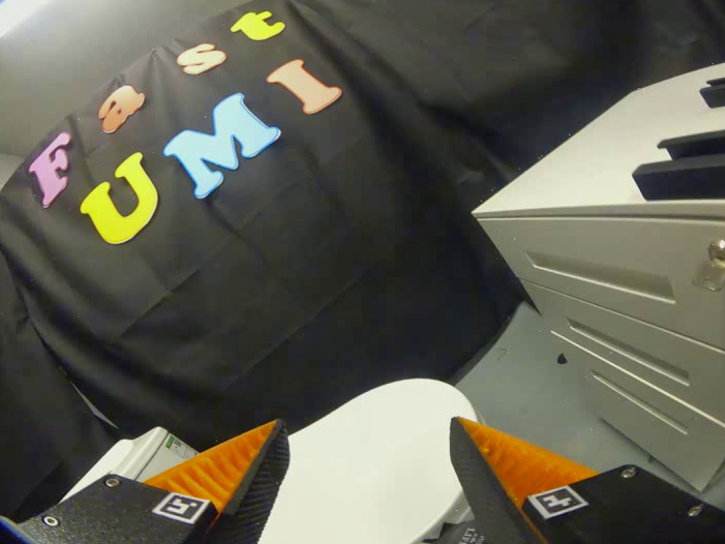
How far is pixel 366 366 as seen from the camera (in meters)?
1.092

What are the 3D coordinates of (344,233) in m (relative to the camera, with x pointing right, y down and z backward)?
(-0.056, -0.141, -1.066)

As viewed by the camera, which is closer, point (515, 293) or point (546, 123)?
point (546, 123)

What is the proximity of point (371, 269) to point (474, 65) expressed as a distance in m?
0.800

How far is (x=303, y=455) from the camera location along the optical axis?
45.5 centimetres

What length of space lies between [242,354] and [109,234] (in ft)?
2.195

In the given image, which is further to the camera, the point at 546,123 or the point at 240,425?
the point at 240,425

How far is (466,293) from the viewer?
45.17 inches

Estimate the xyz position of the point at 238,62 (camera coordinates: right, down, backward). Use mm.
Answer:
(-470, -912, -986)

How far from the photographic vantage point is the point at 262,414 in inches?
40.45

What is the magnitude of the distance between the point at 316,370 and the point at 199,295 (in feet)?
1.554

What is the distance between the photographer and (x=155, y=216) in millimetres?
954

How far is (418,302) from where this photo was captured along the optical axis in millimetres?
1117

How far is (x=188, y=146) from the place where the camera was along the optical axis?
969 millimetres

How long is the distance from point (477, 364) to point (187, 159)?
1247 millimetres

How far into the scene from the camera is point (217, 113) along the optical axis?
98.1 cm

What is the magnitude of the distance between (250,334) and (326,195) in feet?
1.833

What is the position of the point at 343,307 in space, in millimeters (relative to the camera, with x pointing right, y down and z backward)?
(-59, 130, -1072)

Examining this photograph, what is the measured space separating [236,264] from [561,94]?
1105 millimetres

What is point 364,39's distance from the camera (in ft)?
3.005

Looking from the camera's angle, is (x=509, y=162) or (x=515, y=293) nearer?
(x=509, y=162)
